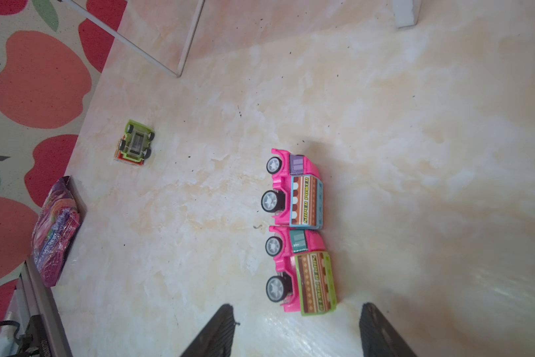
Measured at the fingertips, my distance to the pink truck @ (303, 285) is 1.0 in.
